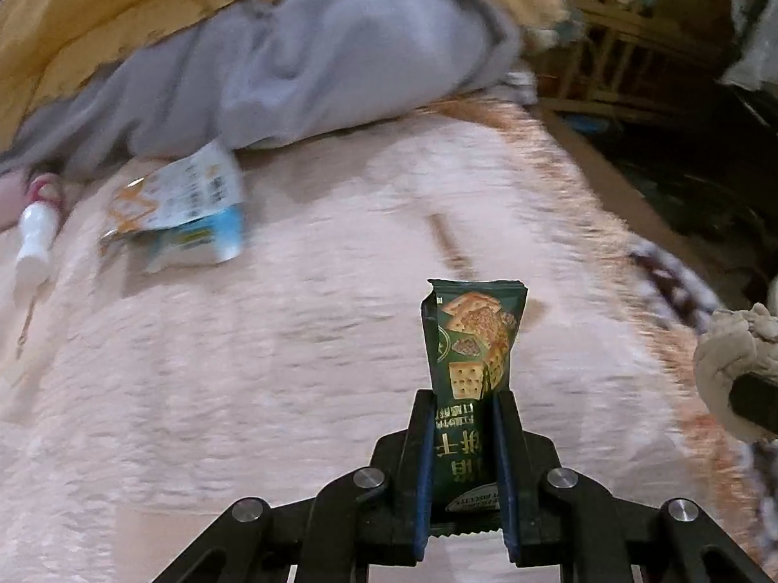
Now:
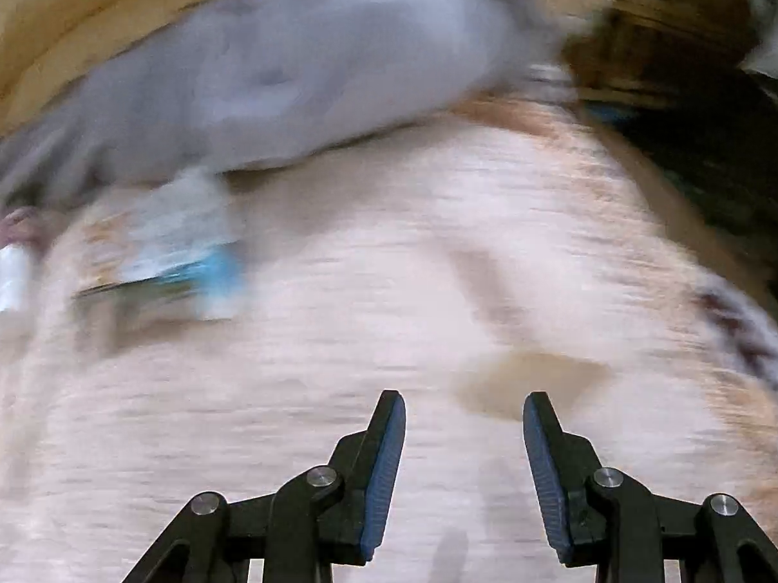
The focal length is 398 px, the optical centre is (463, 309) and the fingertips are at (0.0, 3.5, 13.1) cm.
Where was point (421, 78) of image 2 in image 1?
[409, 79]
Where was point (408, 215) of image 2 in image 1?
[390, 187]
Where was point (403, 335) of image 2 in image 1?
[380, 276]
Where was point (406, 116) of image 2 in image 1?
[394, 110]
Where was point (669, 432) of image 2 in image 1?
[606, 361]
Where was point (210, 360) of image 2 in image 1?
[215, 296]
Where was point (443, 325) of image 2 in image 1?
[414, 269]
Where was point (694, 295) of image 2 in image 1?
[632, 256]
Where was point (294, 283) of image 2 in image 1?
[291, 237]
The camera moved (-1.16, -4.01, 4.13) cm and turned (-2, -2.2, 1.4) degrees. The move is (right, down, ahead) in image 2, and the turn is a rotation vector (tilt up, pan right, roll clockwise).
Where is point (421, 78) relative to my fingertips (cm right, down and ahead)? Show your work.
Same point in image 1: (409, 79)
Lens distortion: too large to triangulate
Depth by eye: about 22.4 cm
Right of the camera: about -2.7 cm
Down from the camera: about -14.8 cm
Offset = (right, down, depth) - fingertips = (-2.7, -14.8, 22.4) - (0.0, 3.5, 13.1) = (-2.7, -18.3, 9.3) cm
Is that point where the fingertips would close? no
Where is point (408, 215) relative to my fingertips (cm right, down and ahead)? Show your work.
Same point in image 1: (390, 187)
Lens distortion: too large to triangulate
Depth by eye: about 23.0 cm
Right of the camera = (x - centre x) * depth / focal length = (408 - 463) * 23.0 / 398 = -3.2 cm
Down from the camera = (y - centre y) * depth / focal length = (215 - 309) * 23.0 / 398 = -5.4 cm
Offset = (right, down, depth) - fingertips = (-3.2, -5.4, 23.0) - (0.0, 3.5, 13.1) = (-3.2, -8.9, 9.9) cm
Is that point where the fingertips would close? no
